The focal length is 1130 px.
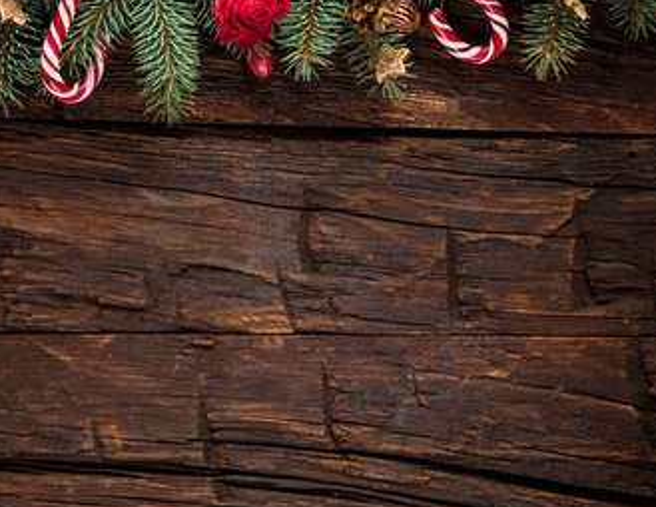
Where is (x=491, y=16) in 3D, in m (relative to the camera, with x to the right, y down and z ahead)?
(0.16, -0.23, 1.12)

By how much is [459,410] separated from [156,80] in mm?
481

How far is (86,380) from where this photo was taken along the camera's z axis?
1.17m

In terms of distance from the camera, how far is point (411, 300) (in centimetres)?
122

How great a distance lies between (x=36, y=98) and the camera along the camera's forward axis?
3.76 feet

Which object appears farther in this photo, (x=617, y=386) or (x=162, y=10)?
(x=617, y=386)

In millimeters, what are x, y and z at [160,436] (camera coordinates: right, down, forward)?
(-178, 195, 1187)

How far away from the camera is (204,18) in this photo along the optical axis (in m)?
1.12

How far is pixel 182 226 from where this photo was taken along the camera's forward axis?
3.86 ft

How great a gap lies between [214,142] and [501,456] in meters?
0.46

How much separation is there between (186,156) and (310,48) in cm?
18

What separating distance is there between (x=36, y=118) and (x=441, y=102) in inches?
16.8

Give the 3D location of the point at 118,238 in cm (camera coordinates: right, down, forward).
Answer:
(-22, -2, 116)

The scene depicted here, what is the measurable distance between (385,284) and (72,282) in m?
0.33

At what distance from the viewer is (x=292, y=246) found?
120 cm

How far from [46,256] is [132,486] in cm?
26

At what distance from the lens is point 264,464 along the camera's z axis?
1.21m

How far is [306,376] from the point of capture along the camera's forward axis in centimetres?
121

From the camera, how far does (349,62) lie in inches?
45.7
